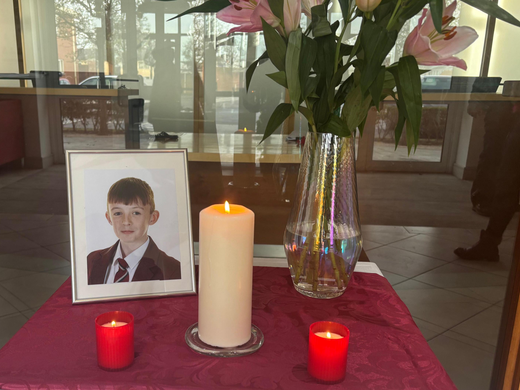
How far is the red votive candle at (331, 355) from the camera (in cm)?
51.7
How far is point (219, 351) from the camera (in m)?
0.580
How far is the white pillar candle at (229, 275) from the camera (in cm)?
54.0
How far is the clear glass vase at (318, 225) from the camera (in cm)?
68.2
